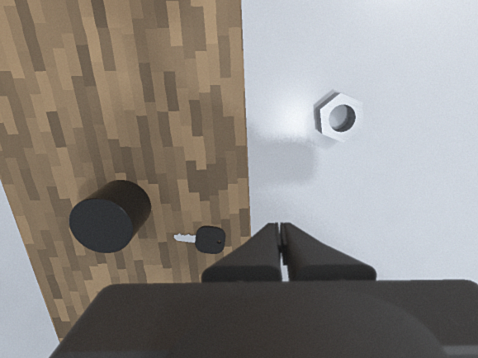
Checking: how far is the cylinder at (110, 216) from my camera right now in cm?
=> 21.4 cm
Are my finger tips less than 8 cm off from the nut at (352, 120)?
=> no
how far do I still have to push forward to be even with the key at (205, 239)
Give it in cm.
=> 9.9 cm
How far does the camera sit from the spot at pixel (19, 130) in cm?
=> 23.3 cm
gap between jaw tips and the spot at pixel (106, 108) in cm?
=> 17.4 cm
